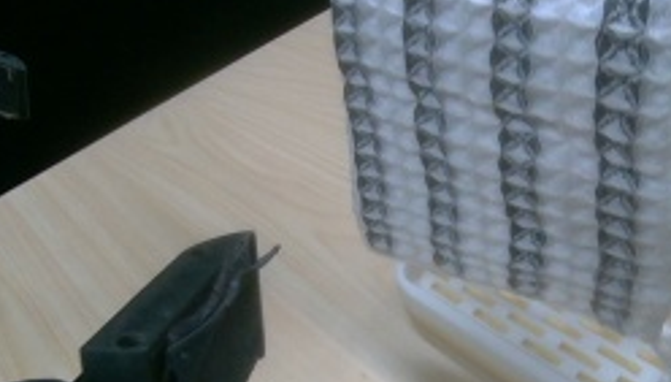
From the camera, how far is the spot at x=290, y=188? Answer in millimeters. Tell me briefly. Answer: Estimated at 447mm.
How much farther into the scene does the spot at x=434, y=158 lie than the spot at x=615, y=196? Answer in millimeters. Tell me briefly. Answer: Around 44mm deeper.
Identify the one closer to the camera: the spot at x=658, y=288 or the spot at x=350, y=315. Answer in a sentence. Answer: The spot at x=658, y=288 is closest.
